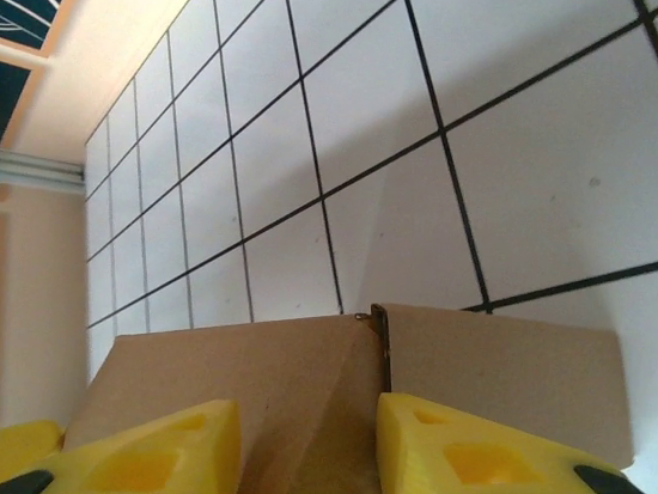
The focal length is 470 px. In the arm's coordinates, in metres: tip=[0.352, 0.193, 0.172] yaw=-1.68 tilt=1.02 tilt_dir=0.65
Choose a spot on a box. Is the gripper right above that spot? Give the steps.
Box: pixel (305, 379)
Where the gripper would land: (309, 422)
Error right in the image ≈ -0.005 m
Error up in the image ≈ 0.008 m
Image right, in the arm's axes = (cos(yaw), sin(yaw)) = (cos(-1.68), sin(-1.68)) = (-0.109, -0.994)
Image up, in the arm's axes = (-sin(yaw), cos(yaw)) = (0.994, -0.109)
Move = error right × image right + error up × image up = -0.005 × (-0.109, -0.994) + 0.008 × (0.994, -0.109) = (0.008, 0.004) m
Goal = tip + move = (0.352, 0.193) + (0.008, 0.004) = (0.360, 0.197) m
Distance to move = √(0.008² + 0.004²) = 0.009 m
Lined up (within 0.02 m)? 0.009 < 0.02, so yes
